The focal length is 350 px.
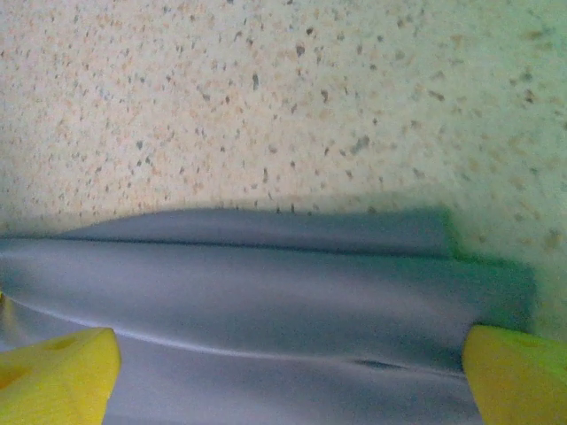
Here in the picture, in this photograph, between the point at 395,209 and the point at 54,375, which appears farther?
the point at 395,209

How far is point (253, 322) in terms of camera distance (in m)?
0.13

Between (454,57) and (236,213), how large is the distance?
92 millimetres

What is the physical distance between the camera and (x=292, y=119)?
0.12 m

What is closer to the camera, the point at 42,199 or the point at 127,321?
the point at 127,321

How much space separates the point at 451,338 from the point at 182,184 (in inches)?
4.73

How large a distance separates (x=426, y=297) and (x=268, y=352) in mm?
66

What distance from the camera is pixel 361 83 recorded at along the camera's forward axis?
108 millimetres

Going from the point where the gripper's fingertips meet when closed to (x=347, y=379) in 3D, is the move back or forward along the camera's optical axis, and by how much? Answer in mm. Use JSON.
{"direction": "forward", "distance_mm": 31}

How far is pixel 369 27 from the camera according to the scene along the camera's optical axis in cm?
10.4

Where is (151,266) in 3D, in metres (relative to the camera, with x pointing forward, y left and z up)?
(0.161, 0.062, -0.024)

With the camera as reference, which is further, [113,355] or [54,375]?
[113,355]

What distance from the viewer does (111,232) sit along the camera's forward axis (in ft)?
0.61

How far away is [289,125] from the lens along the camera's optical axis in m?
0.12

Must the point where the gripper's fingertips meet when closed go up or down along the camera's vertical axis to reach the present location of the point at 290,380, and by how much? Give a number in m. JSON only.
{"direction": "down", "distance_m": 0.031}

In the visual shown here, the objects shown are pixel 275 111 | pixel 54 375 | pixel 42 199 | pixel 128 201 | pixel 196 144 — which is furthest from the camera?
pixel 42 199

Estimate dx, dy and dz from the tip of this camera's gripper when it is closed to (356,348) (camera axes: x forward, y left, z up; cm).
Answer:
(2.1, -2.2, -0.9)

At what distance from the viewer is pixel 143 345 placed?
0.600ft

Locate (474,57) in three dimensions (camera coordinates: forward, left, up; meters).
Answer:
(0.092, -0.051, 0.042)

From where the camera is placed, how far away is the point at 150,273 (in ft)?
0.53

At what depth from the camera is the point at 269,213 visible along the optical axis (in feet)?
0.44

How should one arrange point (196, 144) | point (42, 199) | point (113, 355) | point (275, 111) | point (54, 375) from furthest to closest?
point (42, 199) > point (196, 144) > point (275, 111) > point (113, 355) > point (54, 375)

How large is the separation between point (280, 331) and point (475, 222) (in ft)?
0.25

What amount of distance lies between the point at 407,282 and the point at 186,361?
0.394ft

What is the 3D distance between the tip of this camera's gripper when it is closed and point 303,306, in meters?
0.03

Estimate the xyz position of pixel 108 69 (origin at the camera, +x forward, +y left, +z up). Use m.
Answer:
(0.167, 0.086, 0.071)
